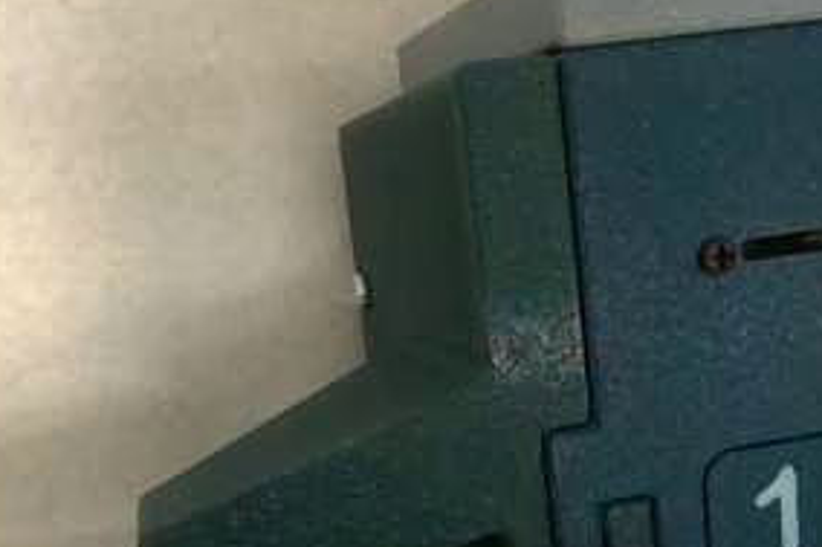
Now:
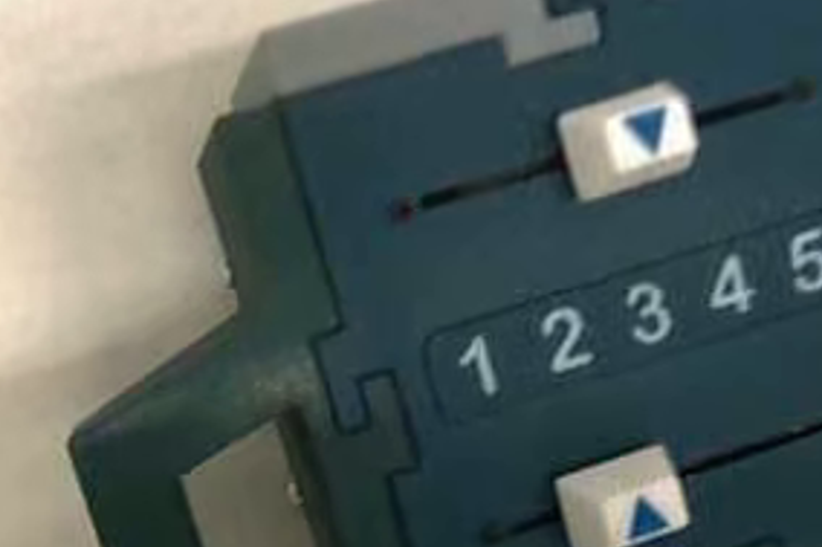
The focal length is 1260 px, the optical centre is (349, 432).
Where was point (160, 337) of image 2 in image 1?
[242, 352]
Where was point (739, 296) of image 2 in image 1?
out of view
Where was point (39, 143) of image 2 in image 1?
[121, 64]
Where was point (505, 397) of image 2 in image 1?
out of view
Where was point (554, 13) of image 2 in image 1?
out of view
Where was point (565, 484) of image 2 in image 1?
out of view
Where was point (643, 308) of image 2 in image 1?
out of view
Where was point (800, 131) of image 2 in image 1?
out of view
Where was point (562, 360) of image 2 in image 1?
out of view
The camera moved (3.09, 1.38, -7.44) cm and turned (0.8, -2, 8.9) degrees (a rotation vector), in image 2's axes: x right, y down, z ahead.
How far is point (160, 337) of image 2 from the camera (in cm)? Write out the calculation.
Match in image 1: (242, 352)
Lens distortion: small
Without the rotation = (242, 352) rotated by (-0.8, 2, -8.9) degrees = (276, 384)
Parallax in x = 276 − 160 = 116 px
Pixels from centre = 276 − 349 = -73 px
Depth = (focal length × move right − pixels from centre × move ahead) ÷ parallax = (1260 × 3.09 − (-73) × (-7.44)) ÷ 116 = (3893.4 − 543.12) ÷ 116 = 3350.28 ÷ 116 = 28.9 cm
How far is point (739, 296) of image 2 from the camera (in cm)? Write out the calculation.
Match in image 1: out of view, so can't triangulate
Estimated depth ≈ 21.3 cm
